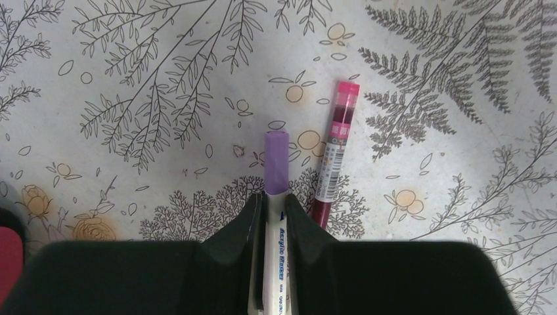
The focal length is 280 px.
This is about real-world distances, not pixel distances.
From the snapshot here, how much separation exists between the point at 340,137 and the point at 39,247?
19.5 cm

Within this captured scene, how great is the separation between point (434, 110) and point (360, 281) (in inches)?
5.08

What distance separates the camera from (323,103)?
0.139 m

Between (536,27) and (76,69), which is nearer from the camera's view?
(536,27)

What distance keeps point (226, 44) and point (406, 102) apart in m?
0.091

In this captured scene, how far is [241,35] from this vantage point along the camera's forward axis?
13.3 cm

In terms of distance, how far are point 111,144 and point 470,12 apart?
18.7cm

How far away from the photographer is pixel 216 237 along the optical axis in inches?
3.38

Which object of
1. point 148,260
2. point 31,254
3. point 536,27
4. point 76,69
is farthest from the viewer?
point 31,254

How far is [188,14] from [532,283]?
0.231 meters

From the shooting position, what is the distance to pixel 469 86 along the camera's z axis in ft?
0.432

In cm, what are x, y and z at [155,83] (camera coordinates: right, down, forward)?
(-6.3, -3.9, 14.2)

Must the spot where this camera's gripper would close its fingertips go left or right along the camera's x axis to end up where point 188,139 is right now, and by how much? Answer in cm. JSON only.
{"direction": "left", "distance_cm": 4.6}

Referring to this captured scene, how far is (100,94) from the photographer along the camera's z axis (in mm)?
146

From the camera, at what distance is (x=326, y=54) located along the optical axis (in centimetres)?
13.3

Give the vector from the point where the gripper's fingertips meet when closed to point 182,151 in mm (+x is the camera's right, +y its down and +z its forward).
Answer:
(-50, -23, 2)

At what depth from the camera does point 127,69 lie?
0.141 metres

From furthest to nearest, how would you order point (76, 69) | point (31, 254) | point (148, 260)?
point (31, 254), point (76, 69), point (148, 260)

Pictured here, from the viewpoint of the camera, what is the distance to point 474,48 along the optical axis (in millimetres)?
127

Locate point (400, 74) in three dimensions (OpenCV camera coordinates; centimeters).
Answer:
(5.7, -4.1, 13.2)

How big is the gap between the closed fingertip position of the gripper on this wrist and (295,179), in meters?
0.013

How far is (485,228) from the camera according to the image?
150 mm

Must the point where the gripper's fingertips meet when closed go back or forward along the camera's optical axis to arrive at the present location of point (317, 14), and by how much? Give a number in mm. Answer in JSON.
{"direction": "back", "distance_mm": 21}

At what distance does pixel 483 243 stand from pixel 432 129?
71 mm

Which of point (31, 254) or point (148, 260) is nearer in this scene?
point (148, 260)

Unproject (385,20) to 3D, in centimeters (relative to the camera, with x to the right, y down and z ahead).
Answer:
(4.8, -6.3, 12.7)
